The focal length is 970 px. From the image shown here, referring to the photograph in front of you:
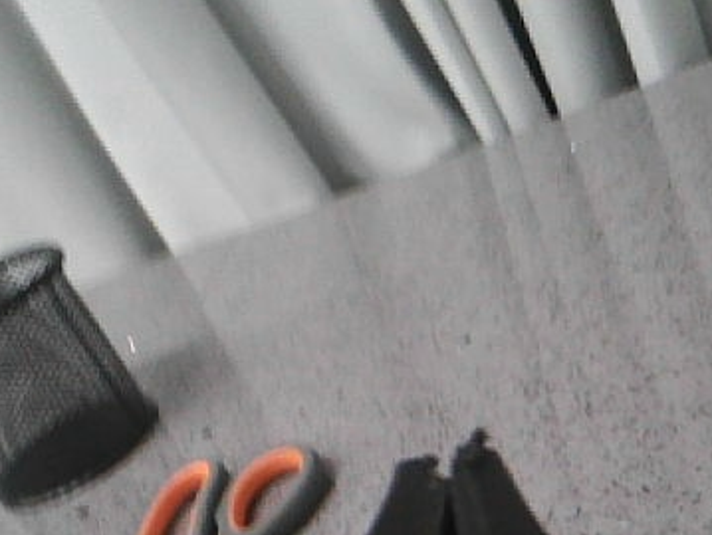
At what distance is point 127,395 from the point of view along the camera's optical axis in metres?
0.489

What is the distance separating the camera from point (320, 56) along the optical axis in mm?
685

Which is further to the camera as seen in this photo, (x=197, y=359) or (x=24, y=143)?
(x=24, y=143)

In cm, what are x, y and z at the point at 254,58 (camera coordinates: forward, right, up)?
(69.0, -7.0, 14.6)

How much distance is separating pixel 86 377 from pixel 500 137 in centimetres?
33.7

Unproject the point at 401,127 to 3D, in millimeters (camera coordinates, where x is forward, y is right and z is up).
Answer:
(706, 33, 102)

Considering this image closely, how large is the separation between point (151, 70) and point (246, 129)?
7.2 centimetres

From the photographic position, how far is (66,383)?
1.526ft

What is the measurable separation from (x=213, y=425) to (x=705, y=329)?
23.3 centimetres

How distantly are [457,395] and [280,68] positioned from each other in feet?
1.204

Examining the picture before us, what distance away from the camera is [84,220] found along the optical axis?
74.4 centimetres

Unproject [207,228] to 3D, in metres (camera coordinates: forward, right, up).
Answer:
(0.724, -0.108, 0.028)

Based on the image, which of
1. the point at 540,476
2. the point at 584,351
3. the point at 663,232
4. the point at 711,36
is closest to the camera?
the point at 540,476

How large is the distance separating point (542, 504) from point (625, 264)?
15.1 centimetres

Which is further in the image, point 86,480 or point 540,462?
point 86,480

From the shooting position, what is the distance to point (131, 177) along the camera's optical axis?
2.361 feet

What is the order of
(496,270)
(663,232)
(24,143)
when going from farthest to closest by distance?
(24,143), (496,270), (663,232)

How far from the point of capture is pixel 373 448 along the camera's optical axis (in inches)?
15.46

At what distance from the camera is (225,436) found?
0.455 meters

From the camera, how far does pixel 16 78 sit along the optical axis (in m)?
0.707

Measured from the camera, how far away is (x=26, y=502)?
476mm

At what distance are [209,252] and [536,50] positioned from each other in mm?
269
